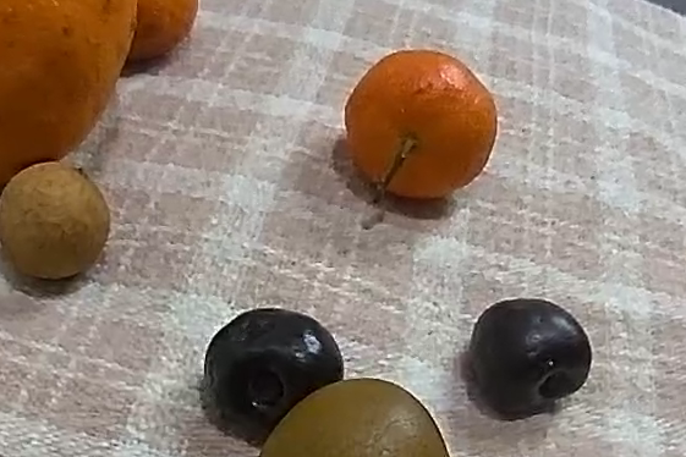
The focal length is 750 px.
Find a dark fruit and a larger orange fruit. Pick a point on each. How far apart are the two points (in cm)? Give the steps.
Dark fruit: pixel (527, 347), depth ≈ 14.8 cm
Larger orange fruit: pixel (10, 6), depth ≈ 12.8 cm
Gap in the image plane ≈ 12.2 cm
Depth gap = 14.8 - 12.8 = 2.0 cm
Straight-line distance = sqrt(gap in the image plane^2 + depth gap^2) = sqrt(12.2^2 + 2.0^2) = 12.4 cm
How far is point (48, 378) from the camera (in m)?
0.14
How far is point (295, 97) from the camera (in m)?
0.21
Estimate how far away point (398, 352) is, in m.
0.16
